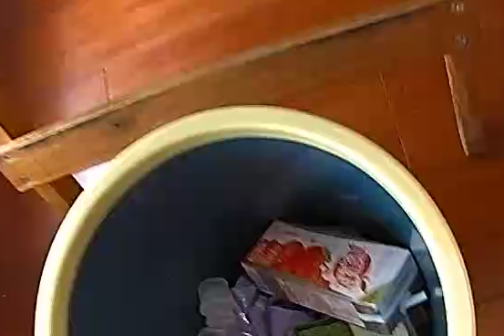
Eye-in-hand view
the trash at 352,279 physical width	6.0 cm.
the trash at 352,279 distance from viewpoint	38.2 cm.
